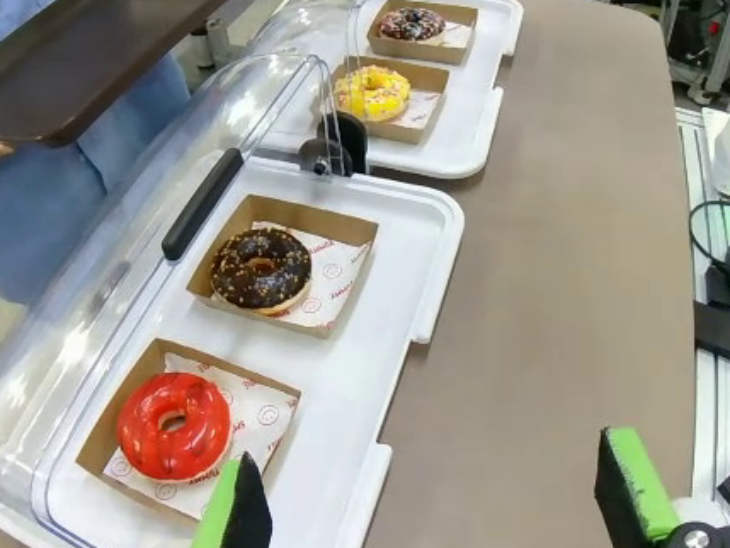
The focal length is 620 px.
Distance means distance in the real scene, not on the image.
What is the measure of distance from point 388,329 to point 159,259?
23.8 cm

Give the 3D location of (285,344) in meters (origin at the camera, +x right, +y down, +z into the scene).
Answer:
(-0.069, 0.061, 0.528)

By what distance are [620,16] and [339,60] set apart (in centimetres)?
62.7

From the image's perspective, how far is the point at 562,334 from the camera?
0.536m

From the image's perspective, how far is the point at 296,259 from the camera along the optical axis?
555mm

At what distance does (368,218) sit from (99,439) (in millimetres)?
328

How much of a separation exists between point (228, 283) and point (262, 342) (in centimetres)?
6.0

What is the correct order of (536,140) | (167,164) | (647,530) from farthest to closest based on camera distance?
(536,140)
(167,164)
(647,530)

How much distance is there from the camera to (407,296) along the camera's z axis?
21.81 inches

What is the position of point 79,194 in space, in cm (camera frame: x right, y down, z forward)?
(-31.1, -8.6, 62.0)

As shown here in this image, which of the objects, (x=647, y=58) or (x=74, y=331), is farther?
(x=647, y=58)

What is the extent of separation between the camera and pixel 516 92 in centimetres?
77.1

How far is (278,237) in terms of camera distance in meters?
0.569

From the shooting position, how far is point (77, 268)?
35.9 centimetres

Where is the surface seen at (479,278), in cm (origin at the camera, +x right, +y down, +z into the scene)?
(10.8, 0.4, 57.9)

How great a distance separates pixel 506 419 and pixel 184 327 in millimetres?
293

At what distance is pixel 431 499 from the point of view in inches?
17.54

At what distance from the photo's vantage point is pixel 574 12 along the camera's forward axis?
3.026ft

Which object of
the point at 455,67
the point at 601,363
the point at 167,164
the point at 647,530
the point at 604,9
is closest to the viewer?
the point at 647,530

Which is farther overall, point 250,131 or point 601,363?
point 601,363

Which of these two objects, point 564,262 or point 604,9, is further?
point 604,9

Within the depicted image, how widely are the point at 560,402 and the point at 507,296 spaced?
11.5 centimetres

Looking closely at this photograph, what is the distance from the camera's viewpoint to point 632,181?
2.177 feet
